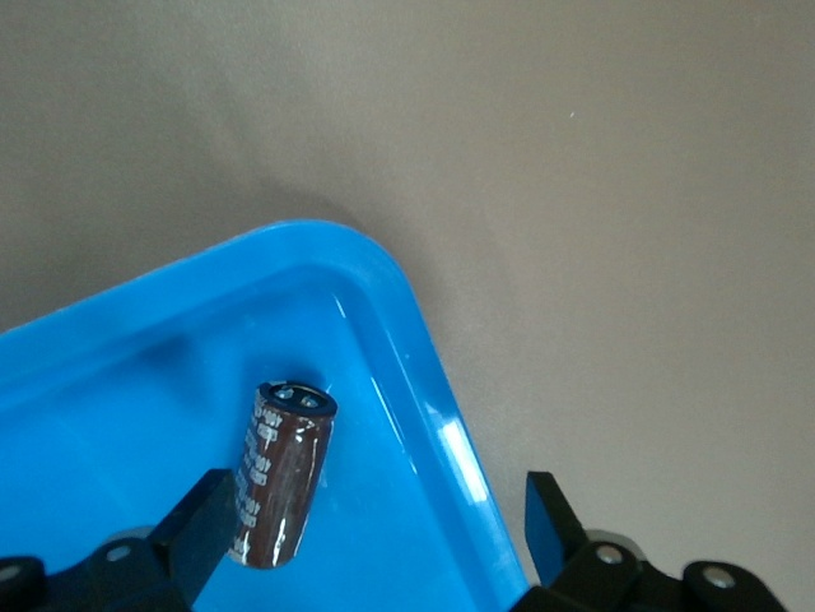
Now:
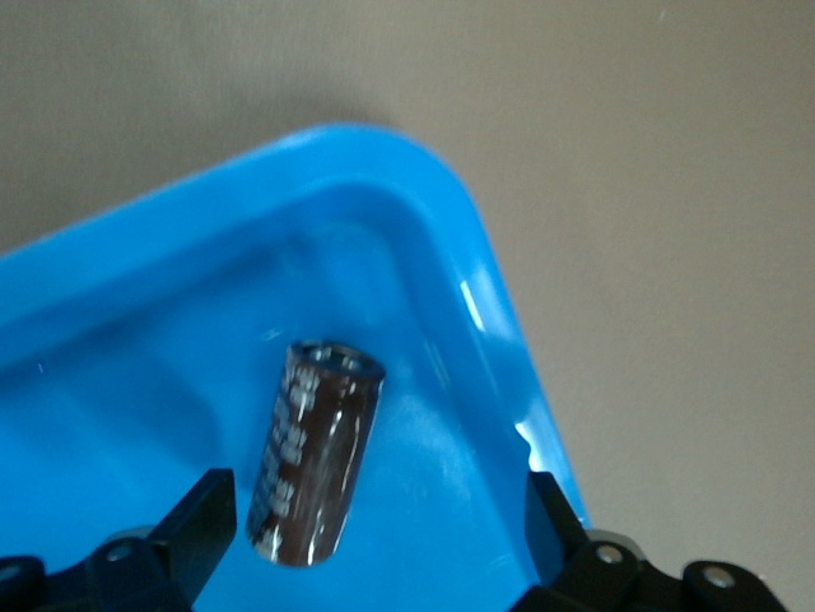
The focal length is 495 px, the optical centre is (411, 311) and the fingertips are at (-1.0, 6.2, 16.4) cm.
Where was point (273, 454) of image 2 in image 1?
[244, 476]
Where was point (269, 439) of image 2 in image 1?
[241, 462]
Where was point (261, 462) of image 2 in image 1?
[234, 481]
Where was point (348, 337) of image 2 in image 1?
[308, 377]
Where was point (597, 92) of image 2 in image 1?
[521, 175]
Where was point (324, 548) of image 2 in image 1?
[286, 553]
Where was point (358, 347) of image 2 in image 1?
[315, 385]
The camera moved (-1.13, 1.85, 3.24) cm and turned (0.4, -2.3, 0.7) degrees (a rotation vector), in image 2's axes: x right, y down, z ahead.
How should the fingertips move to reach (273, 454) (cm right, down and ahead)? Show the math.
Same point in image 1: (244, 476)
Lens distortion: small
Corrected for the turn = (244, 476) rotated by (-0.4, 2.3, -0.7) degrees = (268, 480)
Shift in y = 480 − 454 = 26 px
Pixels from centre = 480 − 311 = 169 px
Depth = (focal length × move down − pixels from centre × move ahead) / shift = (495 × 1.85 − 169 × 3.24) / 26 = (915.75 − 547.56) / 26 = 368.19 / 26 = 14.2 cm
Right of the camera = (x − centre x) × depth / focal length = (273 − 411) × 14.2 / 495 = -4.0 cm
Down from the camera = (y − centre y) × depth / focal length = (454 − 311) × 14.2 / 495 = 4.1 cm
Offset = (right, down, depth) − fingertips = (-4.0, 4.1, 14.2) − (-1.0, 6.2, 16.4) = (-3.0, -2.1, -2.2) cm
Would closing now pinch that exact spot? no
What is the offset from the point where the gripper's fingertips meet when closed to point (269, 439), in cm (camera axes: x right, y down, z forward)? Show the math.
Same point in image 1: (241, 462)
Lens distortion: small
Corrected for the turn = (241, 462) rotated by (-0.4, 2.3, -0.7) degrees = (264, 466)
Shift in y = 466 − 439 = 27 px
Pixels from centre = 466 − 311 = 155 px
Depth = (focal length × move down − pixels from centre × move ahead) / shift = (495 × 1.85 − 155 × 3.24) / 27 = (915.75 − 502.2) / 27 = 413.55 / 27 = 15.3 cm
Right of the camera = (x − centre x) × depth / focal length = (269 − 411) × 15.3 / 495 = -4.4 cm
Down from the camera = (y − centre y) × depth / focal length = (439 − 311) × 15.3 / 495 = 4.0 cm
Offset = (right, down, depth) − fingertips = (-4.4, 4.0, 15.3) − (-1.0, 6.2, 16.4) = (-3.4, -2.2, -1.1) cm
Would closing now pinch that exact spot? no
